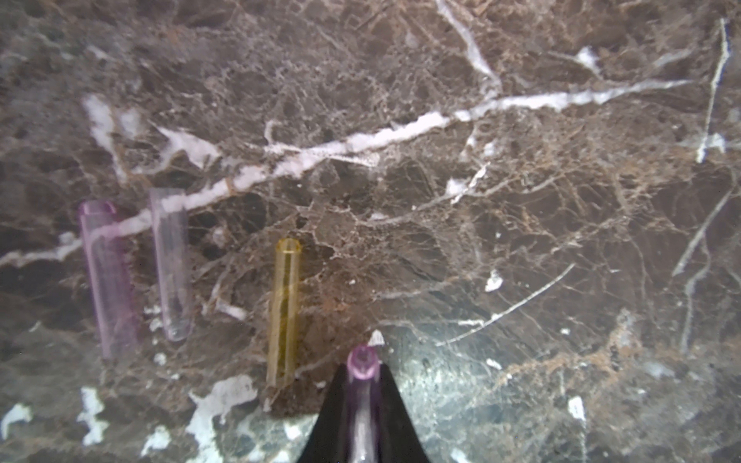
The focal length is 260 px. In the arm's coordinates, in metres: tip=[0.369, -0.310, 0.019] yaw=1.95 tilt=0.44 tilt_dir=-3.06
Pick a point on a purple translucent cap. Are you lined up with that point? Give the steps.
Purple translucent cap: at (362, 359)
Going straight down, the gripper lands at: (362, 377)
Gap right in the picture ≈ -0.001 m
Gap up in the picture ≈ 0.010 m
Picture right, in the arm's axes = (cos(yaw), sin(yaw)) = (cos(1.95), sin(1.95)) = (-0.370, 0.929)
Picture up, in the arm's axes = (-sin(yaw), cos(yaw)) = (-0.929, -0.370)
Move = gap right × picture right + gap up × picture up = -0.001 × (-0.370, 0.929) + 0.010 × (-0.929, -0.370) = (-0.009, -0.005) m
Target = tip + move = (0.369, -0.310) + (-0.009, -0.005) = (0.360, -0.315) m
Length of the move = √((-0.009)² + (-0.005)²) = 0.010 m
Lined up (within 0.02 m)? 0.010 < 0.02, so yes
